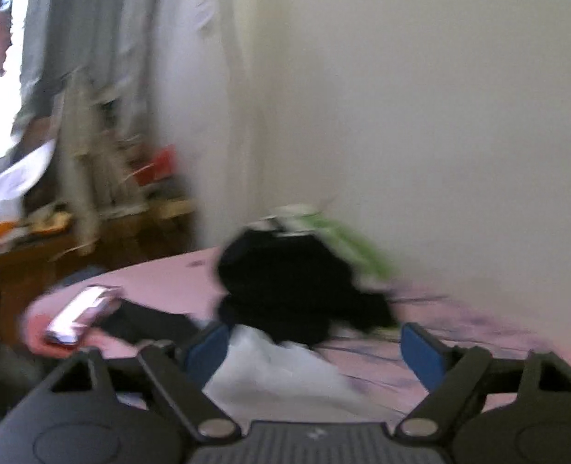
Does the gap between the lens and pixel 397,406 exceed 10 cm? Yes.
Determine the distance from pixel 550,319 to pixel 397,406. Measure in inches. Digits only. 10
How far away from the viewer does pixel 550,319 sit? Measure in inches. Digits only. 14
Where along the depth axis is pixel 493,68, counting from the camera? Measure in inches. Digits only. 14
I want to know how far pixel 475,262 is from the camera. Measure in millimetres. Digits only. 438
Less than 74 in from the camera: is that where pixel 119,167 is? Yes.
